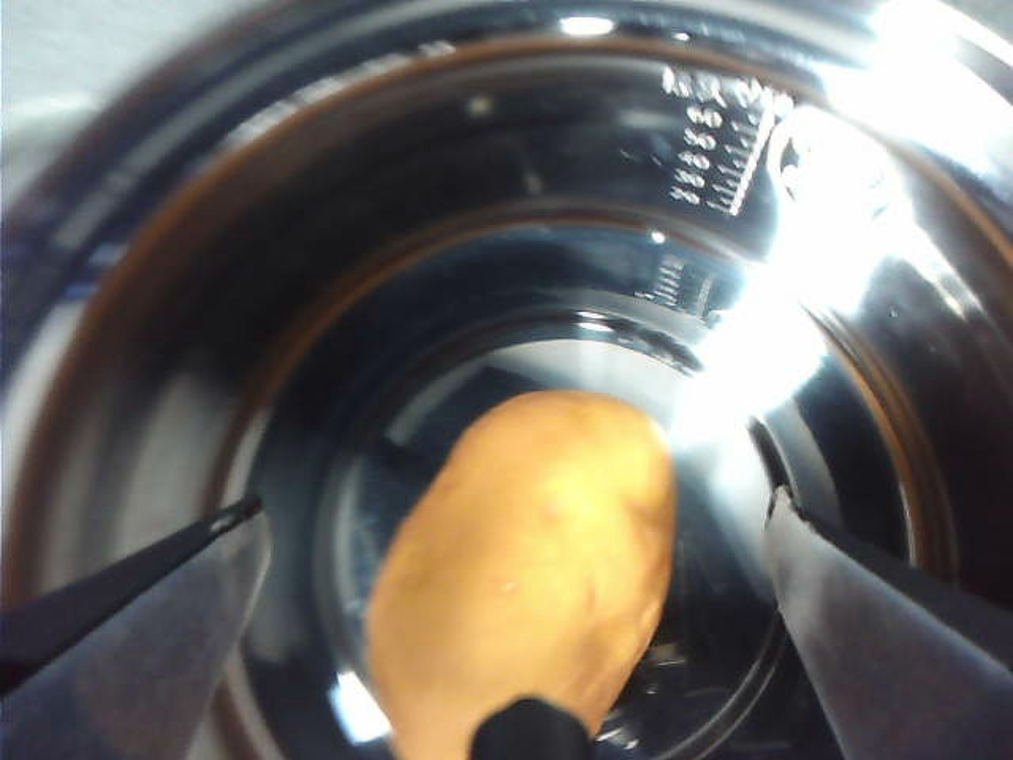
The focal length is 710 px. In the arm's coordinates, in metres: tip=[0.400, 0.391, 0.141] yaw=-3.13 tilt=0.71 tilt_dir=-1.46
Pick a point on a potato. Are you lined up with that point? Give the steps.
Potato: pixel (531, 570)
Spot straight below the gripper: (522, 522)
Gap right in the picture: about 0.002 m
Gap up in the picture: about -0.009 m
Picture right, in the arm's axes = (cos(yaw), sin(yaw)) = (cos(-3.13), sin(-3.13)) = (-1.000, -0.012)
Picture up, in the arm's axes = (-sin(yaw), cos(yaw)) = (0.012, -1.000)
Move = gap right * picture right + gap up * picture up = 0.002 * (-1.000, -0.012) + (-0.009) * (0.012, -1.000) = (-0.002, 0.009) m
New position = tip + move = (0.400, 0.391) + (-0.002, 0.009) = (0.398, 0.400) m
Distance to move = sqrt((-0.002)^2 + 0.009^2) = 0.009 m
Lined up (within 0.02 m)? 0.009 < 0.02, so yes
